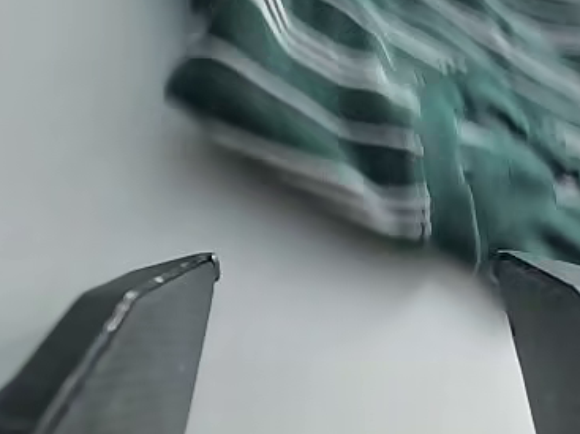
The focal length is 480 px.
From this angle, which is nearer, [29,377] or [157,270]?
[29,377]

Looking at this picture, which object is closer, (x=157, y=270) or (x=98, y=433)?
(x=98, y=433)

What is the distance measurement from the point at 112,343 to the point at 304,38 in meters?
0.111

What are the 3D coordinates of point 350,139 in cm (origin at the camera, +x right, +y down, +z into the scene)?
(1.7, -2.2, 13.8)

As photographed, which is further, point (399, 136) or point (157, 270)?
point (399, 136)

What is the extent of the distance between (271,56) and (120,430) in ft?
0.324

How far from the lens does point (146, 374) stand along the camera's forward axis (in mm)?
71

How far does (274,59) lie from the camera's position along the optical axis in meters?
0.131

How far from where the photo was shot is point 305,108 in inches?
5.17

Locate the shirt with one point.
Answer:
(418,95)

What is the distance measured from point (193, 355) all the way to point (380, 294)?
7.6 cm

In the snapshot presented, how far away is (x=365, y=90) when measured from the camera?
145 millimetres

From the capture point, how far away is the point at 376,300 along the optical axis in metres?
0.147

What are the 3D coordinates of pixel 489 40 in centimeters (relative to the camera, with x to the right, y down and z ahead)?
(10.4, -9.2, 24.9)

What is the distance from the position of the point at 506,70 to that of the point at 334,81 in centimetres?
14.8

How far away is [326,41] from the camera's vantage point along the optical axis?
0.151 meters

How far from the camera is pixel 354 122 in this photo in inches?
5.54

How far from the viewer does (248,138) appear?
125 mm
